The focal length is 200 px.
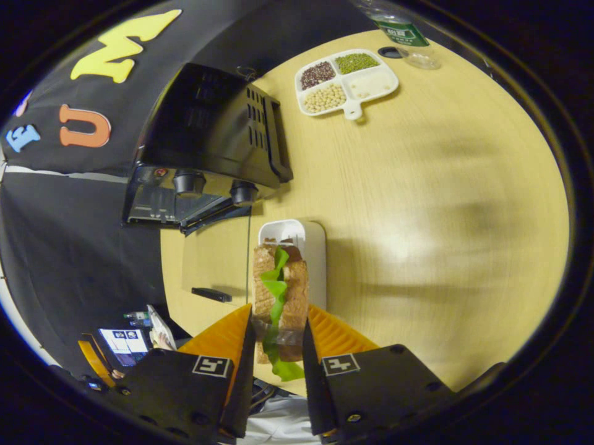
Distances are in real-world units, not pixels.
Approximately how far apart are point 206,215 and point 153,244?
3.345 ft

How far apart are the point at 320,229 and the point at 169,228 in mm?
421

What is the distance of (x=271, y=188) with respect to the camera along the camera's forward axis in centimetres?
25.0

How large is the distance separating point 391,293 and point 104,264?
1419mm

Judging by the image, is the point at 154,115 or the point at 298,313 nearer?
the point at 298,313

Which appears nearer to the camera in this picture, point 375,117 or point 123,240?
point 375,117

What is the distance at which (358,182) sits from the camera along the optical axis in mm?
221

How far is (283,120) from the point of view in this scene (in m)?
0.31

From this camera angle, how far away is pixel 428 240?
16.8cm

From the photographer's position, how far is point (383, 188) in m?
0.20

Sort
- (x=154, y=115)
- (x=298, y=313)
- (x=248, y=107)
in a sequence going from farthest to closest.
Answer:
1. (x=248, y=107)
2. (x=154, y=115)
3. (x=298, y=313)

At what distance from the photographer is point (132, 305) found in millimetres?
857

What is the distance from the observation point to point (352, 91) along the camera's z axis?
0.21 metres

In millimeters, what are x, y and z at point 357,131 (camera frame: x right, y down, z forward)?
(81, -131, 222)

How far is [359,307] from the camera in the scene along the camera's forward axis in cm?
20.2

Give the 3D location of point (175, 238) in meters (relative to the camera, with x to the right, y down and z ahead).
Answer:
(-0.438, 0.064, 0.623)

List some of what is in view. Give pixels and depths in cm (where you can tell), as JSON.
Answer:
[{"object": "sandwich", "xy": [278, 290], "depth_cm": 10.8}, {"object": "water bottle", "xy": [398, 34]}, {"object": "white dish", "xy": [309, 238], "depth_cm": 20.8}, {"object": "wooden table", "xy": [432, 186], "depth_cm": 16.8}]
